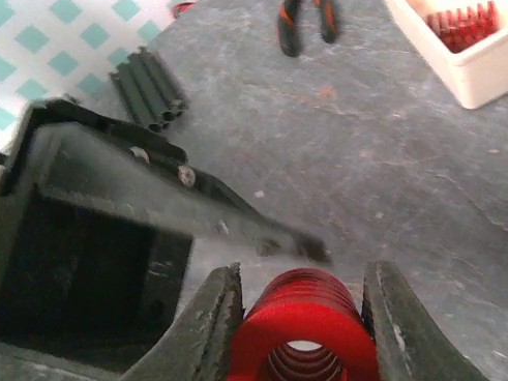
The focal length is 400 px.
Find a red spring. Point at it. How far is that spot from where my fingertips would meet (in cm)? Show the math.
Where the fingertips would meet: at (293, 286), depth ≈ 9.6 cm
Red spring: at (305, 304), depth ≈ 8.0 cm
Ahead = object depth − fingertip depth = 8.0 − 9.6 = -1.6 cm
Right of the fingertips ≈ 0.2 cm
Down from the fingertips ≈ -0.2 cm
Straight-line distance = √(ahead² + right² + down²) = √((-1.6)² + 0.2² + (-0.2)²) = 1.6 cm
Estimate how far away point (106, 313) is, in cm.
13.9
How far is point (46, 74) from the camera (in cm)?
57.2
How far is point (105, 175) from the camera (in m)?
0.115
